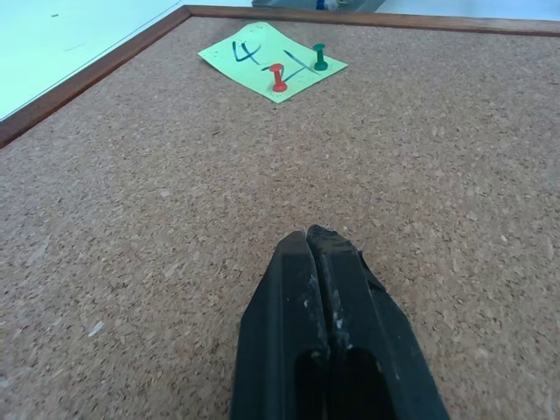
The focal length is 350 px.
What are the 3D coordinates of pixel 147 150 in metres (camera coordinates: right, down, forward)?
(-0.058, -0.027, 0.151)

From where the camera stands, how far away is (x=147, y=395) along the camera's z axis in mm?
86

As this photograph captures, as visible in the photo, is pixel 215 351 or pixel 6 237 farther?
pixel 6 237

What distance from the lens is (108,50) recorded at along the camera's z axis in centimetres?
25.4

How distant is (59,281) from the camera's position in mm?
111

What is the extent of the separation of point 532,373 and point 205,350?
81 mm

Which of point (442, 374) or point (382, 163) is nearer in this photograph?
point (442, 374)

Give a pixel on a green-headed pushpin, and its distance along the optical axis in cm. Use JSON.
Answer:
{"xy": [320, 59], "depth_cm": 18.6}

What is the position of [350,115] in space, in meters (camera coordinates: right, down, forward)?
(0.032, -0.044, 0.156)

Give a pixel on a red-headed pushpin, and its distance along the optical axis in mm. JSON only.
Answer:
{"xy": [278, 79], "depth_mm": 179}

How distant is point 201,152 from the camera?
0.147m

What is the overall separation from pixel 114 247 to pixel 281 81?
11.5 centimetres

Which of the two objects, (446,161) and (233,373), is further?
(446,161)

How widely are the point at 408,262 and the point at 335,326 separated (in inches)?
2.09

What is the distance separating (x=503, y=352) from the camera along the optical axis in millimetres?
85

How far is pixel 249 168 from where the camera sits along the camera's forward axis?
5.40 inches

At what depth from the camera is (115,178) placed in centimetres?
14.1

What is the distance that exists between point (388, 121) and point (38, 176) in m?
0.154

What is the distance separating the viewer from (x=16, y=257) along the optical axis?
119 millimetres
